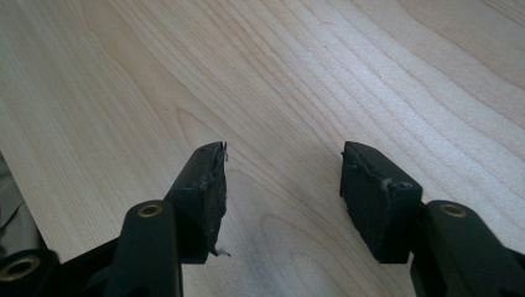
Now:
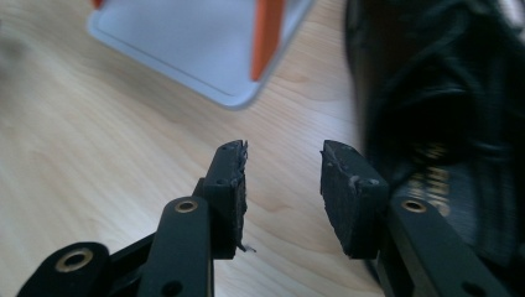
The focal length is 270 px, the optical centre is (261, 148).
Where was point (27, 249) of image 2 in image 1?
[70, 142]
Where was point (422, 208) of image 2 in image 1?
on the gripper
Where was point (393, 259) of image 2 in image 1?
on the gripper
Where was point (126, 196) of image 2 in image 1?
[254, 76]
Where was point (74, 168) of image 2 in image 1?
[154, 22]
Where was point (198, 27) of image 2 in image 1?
out of view
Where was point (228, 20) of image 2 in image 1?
out of view
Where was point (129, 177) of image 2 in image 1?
[261, 43]
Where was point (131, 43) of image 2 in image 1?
out of view
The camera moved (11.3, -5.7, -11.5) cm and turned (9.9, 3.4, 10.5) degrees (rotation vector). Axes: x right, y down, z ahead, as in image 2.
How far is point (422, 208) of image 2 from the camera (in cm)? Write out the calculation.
Match in image 1: it moves with the camera, so can't triangulate
Depth by eye ≈ 6.9 cm
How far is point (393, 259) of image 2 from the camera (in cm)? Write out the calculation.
Match in image 1: it moves with the camera, so can't triangulate
Depth by eye ≈ 6.9 cm
